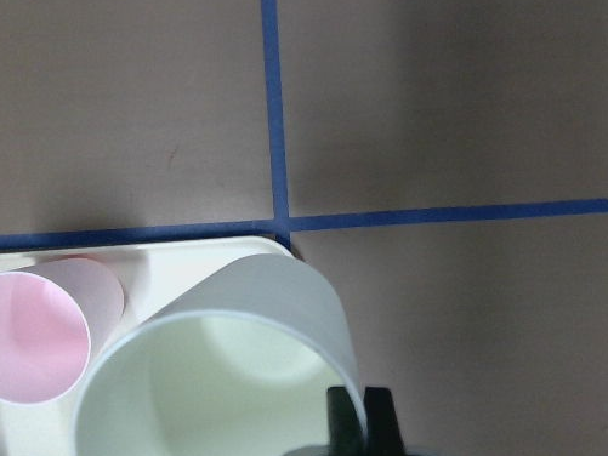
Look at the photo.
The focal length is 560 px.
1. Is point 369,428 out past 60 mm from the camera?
yes
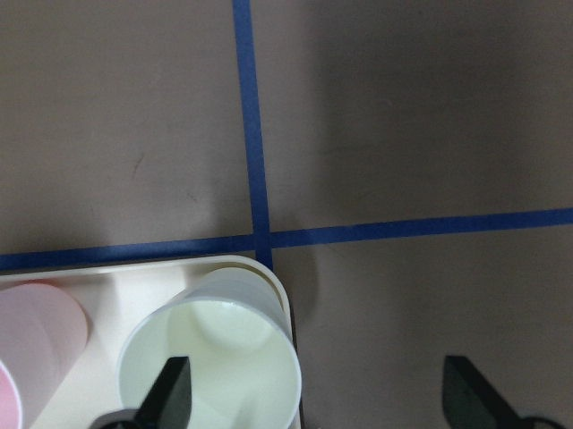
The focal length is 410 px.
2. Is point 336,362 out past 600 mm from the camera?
no
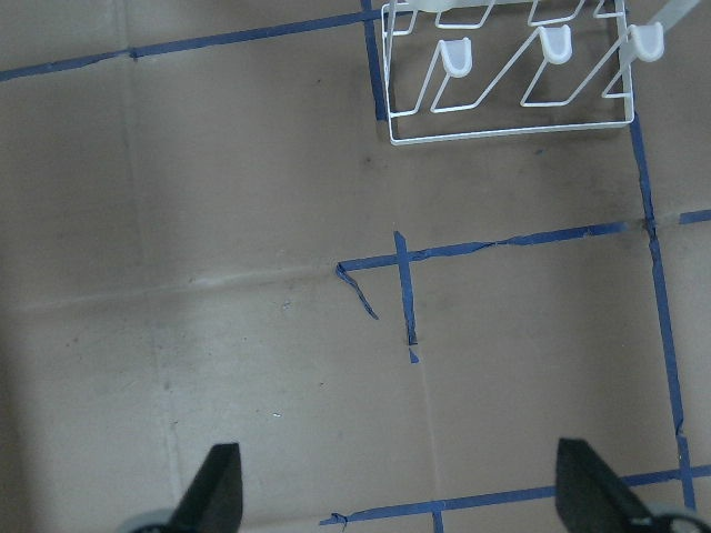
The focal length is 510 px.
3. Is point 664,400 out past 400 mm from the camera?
yes
